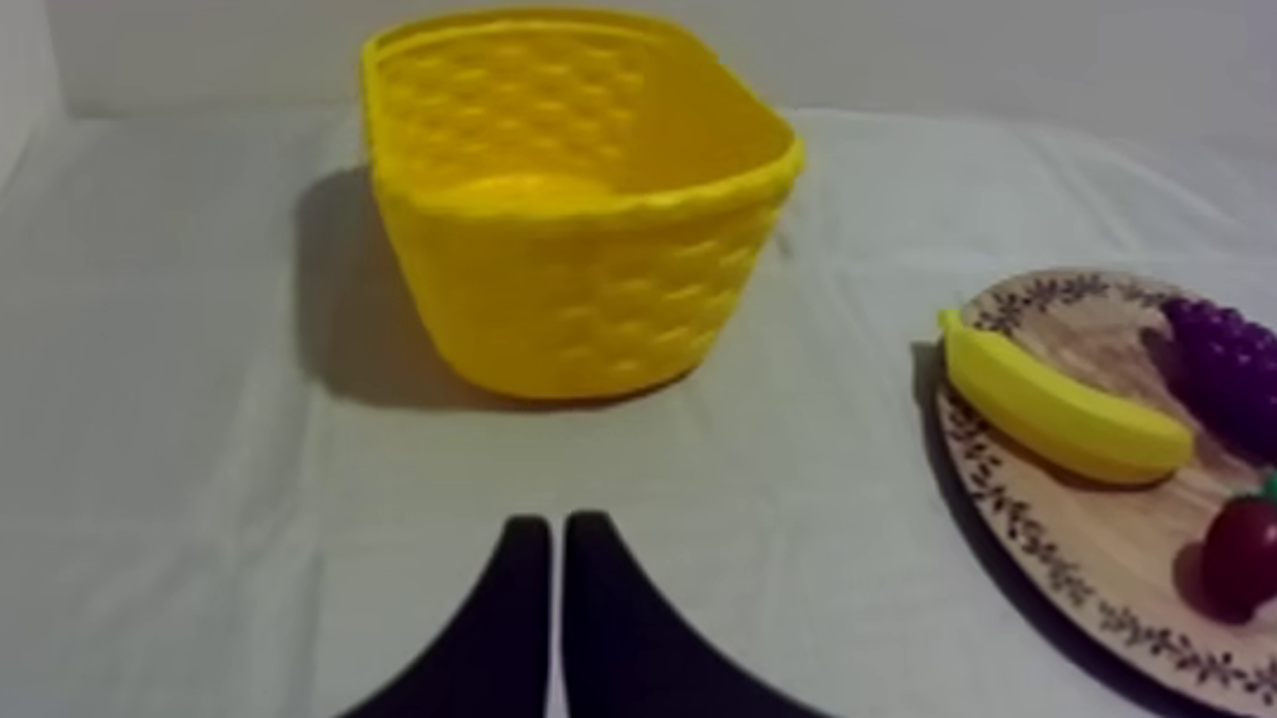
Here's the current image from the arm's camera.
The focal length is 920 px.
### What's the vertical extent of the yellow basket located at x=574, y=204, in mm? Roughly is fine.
113 mm

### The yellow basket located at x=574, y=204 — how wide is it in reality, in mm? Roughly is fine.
169 mm

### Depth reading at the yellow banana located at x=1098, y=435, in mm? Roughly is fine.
362 mm

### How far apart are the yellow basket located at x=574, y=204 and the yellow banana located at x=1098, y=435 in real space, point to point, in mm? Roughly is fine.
263 mm

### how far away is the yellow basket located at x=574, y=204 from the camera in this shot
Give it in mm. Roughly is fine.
344 mm

